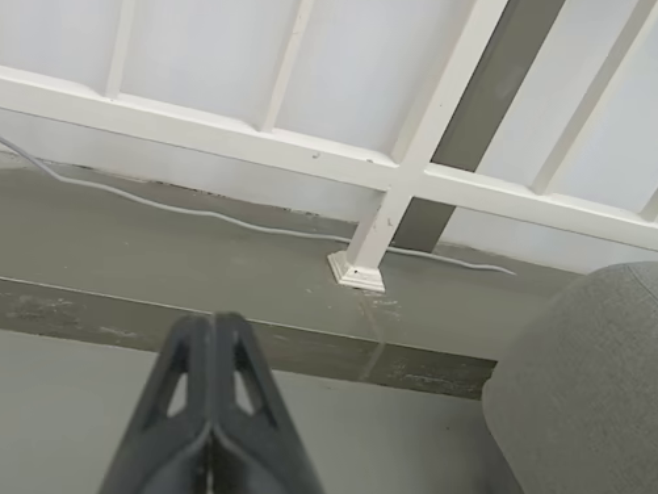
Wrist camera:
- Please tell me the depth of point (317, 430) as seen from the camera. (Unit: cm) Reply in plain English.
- Seen from the camera, point (317, 430) lies at a depth of 74.6 cm.
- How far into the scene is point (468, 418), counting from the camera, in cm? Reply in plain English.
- In camera coordinates, point (468, 418) has a depth of 87.9 cm.
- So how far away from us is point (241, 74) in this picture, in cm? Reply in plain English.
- The distance between the lens and point (241, 74) is 98.4 cm.
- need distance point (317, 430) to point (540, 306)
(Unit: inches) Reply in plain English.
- The estimated distance from point (540, 306) to point (317, 430) is 19.1 in.
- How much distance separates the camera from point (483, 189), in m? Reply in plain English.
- Measured from the camera, point (483, 189) is 0.905 m away.
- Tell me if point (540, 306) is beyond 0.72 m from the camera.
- yep
